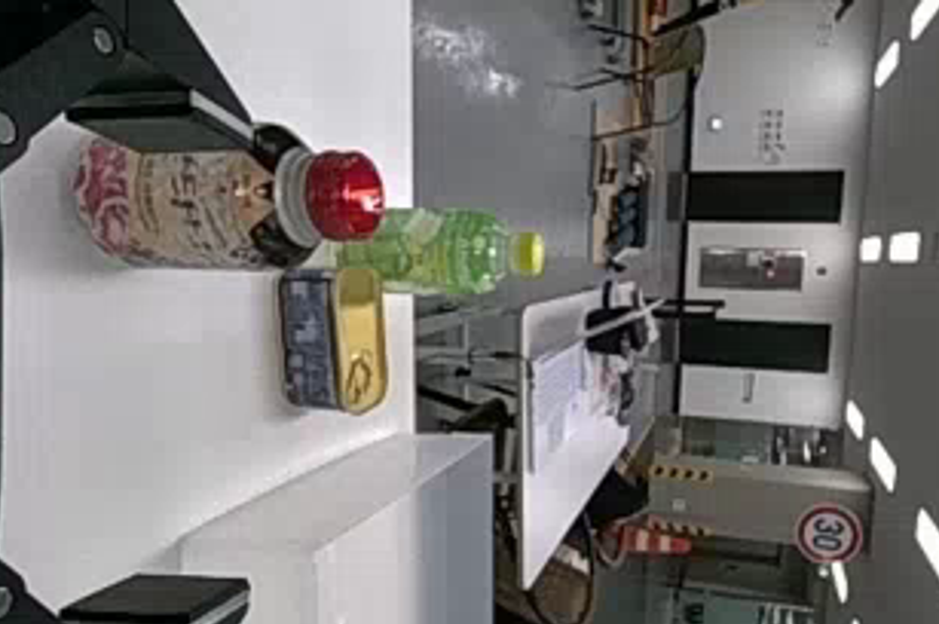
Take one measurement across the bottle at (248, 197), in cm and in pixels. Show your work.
Physical span ≈ 13.1 cm
Opposite edges: (77, 197), (383, 197)
Apparent span = 383 - 77 = 306 px
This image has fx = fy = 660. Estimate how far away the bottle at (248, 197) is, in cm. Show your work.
Depth = focal length × physical span / apparent span = 660 × 13.1 / 306 = 28.3 cm
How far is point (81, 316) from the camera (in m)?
0.298
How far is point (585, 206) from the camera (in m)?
4.670
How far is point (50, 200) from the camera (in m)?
0.281
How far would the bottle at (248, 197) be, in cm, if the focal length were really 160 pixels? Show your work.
Depth = focal length × physical span / apparent span = 160 × 13.1 / 306 = 6.8 cm
